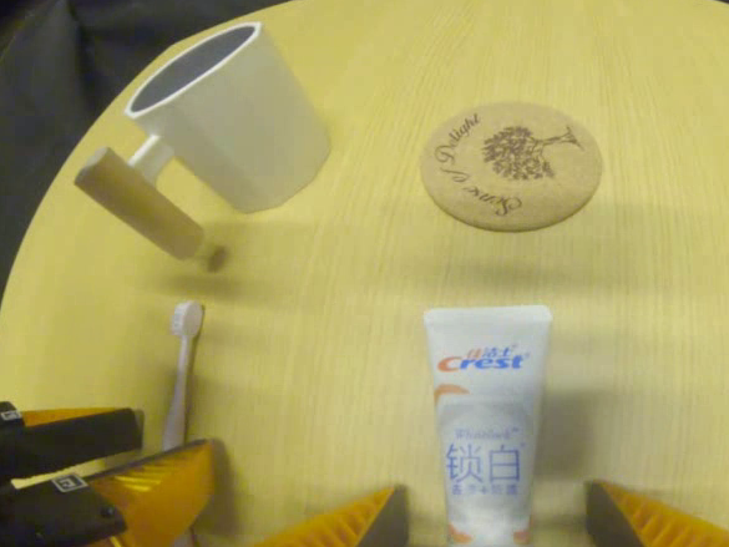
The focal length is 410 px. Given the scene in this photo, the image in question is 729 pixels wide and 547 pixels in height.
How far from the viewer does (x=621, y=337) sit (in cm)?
12.9

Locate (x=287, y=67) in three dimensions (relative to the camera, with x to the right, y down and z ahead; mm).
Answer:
(-47, -113, 173)

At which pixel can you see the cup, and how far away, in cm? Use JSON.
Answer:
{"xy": [232, 117], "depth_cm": 15.6}

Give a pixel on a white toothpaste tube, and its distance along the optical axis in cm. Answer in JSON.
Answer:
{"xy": [487, 470], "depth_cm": 10.9}

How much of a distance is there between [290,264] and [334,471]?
0.357 ft

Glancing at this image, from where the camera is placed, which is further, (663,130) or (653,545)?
(663,130)

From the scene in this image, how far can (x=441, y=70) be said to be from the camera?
0.23m

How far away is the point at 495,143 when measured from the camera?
18.6cm

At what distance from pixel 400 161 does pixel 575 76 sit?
127 mm

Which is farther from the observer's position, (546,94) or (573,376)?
(546,94)

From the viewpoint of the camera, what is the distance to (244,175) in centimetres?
18.6

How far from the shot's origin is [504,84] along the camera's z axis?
0.21m

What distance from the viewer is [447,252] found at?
0.17 metres

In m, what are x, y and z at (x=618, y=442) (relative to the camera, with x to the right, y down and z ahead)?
(0.090, 0.072, 0.113)

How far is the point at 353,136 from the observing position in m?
0.23

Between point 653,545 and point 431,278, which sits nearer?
point 653,545

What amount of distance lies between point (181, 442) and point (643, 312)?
0.751 feet

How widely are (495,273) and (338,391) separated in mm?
87

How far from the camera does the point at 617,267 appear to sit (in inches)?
5.57

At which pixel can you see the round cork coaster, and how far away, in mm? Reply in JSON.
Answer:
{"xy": [511, 163], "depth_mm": 177}
